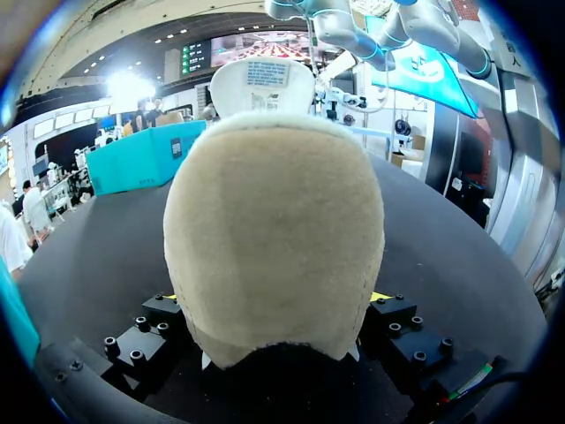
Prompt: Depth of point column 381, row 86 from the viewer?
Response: 955 millimeters

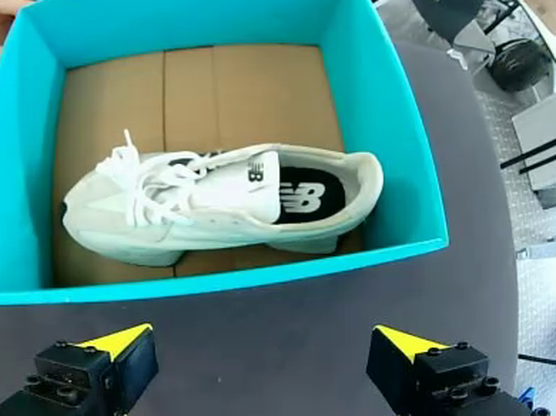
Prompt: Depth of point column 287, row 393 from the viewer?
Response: 288 millimeters

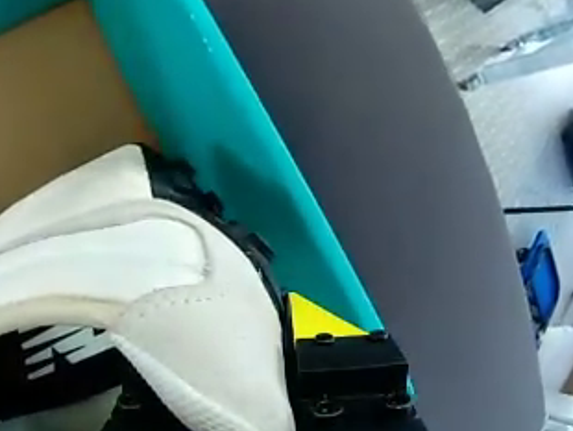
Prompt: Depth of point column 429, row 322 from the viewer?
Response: 382 millimeters

